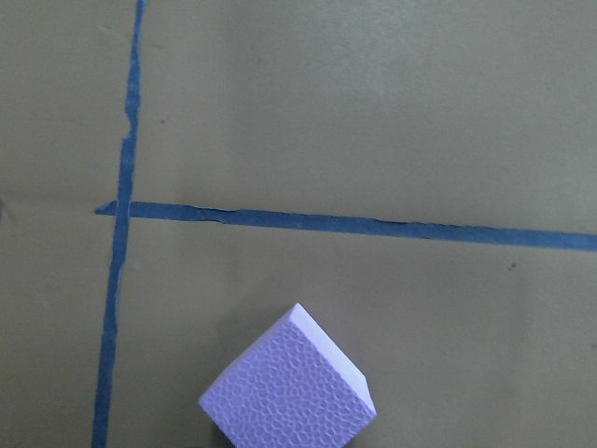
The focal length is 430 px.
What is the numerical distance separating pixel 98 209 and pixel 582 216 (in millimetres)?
299

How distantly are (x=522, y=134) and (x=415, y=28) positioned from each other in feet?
0.31

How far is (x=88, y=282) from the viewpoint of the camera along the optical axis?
0.27 meters

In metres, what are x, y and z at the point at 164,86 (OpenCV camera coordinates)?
(-0.087, -0.087, 0.277)

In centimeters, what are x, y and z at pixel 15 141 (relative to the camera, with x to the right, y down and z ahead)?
(-18.6, -5.3, 28.1)

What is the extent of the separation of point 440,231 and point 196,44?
19.4cm

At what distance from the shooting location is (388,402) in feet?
0.85

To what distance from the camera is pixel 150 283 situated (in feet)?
0.89

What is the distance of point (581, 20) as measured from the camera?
264 mm

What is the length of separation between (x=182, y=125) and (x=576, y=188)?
0.806ft

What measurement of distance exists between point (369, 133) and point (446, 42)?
0.244 ft

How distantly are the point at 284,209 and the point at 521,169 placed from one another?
146 mm

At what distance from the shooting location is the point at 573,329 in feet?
0.84

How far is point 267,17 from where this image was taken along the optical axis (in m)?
0.28

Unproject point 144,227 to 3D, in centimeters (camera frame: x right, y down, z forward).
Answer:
(-9.8, 0.3, 27.3)

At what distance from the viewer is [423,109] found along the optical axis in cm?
26.7

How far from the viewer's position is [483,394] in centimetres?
25.6

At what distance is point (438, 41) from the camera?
0.27m
